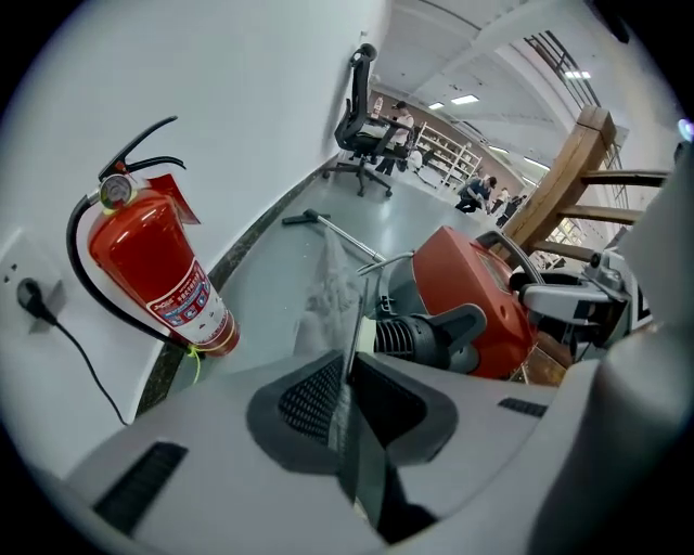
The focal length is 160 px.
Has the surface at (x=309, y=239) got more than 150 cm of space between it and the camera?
no
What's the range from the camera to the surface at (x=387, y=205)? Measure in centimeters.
135.1 cm
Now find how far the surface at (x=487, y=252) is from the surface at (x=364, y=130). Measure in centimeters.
128.1 cm
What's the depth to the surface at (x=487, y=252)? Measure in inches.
7.7 in
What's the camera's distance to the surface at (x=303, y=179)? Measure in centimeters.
96.6 cm
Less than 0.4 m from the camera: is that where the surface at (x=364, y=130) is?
no
